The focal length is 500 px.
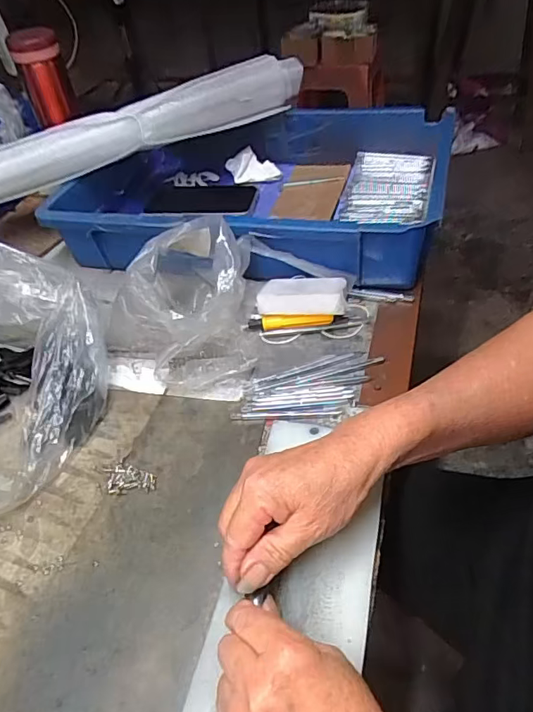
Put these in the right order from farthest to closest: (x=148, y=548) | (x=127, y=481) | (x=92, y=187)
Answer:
(x=92, y=187), (x=127, y=481), (x=148, y=548)

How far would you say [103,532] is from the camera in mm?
357

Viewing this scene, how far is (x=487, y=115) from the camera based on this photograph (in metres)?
1.86

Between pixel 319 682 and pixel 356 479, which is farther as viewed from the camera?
pixel 356 479

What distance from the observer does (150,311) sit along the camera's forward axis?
0.43 m

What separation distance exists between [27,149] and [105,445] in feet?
1.18

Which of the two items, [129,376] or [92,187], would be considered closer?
[129,376]

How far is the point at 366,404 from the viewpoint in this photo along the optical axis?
1.358ft

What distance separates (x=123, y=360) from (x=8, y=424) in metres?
0.12

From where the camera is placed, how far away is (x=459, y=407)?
0.32 m

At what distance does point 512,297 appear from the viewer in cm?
137.8

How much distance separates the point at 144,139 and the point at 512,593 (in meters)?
0.58

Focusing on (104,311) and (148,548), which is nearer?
(148,548)

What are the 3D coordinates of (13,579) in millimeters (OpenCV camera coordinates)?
(-177, 158, 337)

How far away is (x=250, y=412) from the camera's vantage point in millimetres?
420

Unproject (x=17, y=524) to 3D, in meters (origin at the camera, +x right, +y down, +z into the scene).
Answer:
(-0.189, 0.129, 0.368)

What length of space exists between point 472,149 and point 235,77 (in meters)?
1.54

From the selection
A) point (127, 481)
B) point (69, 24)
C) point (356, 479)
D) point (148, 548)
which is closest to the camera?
point (356, 479)

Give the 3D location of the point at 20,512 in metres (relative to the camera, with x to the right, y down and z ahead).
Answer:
(-0.190, 0.122, 0.375)

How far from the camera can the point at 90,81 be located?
7.740 feet

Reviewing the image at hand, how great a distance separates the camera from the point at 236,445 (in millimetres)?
400

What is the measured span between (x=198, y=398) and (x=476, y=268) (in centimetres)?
126.9

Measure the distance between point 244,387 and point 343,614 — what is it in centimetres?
21.1
